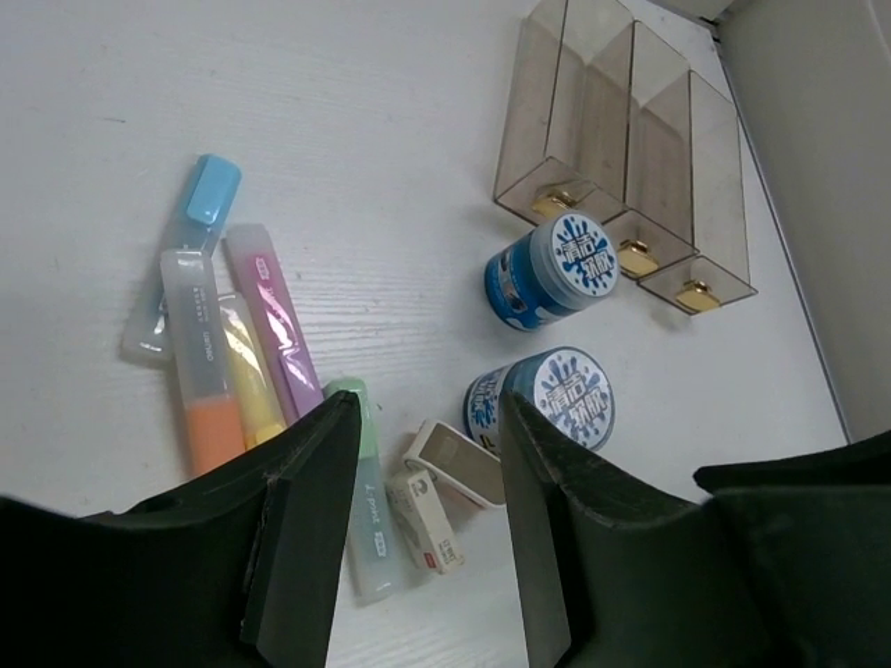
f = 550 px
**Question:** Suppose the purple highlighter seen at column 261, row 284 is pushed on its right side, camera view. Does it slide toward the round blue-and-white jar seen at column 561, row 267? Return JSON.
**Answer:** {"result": "no"}

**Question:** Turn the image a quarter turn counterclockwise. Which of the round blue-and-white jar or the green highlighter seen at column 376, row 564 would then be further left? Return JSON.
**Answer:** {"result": "the round blue-and-white jar"}

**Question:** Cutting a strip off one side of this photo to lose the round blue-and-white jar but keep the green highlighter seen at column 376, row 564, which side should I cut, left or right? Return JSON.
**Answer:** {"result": "right"}

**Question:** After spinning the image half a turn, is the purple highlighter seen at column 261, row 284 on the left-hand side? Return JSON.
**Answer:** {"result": "no"}

